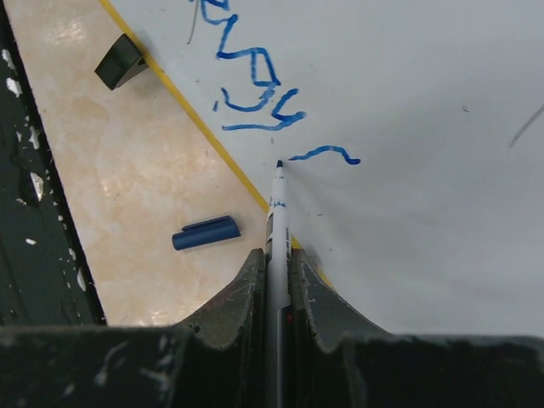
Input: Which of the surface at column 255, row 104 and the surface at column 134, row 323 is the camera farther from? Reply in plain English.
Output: That would be the surface at column 134, row 323.
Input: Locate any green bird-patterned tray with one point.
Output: I'd need a view that shows the green bird-patterned tray, and this one doesn't.
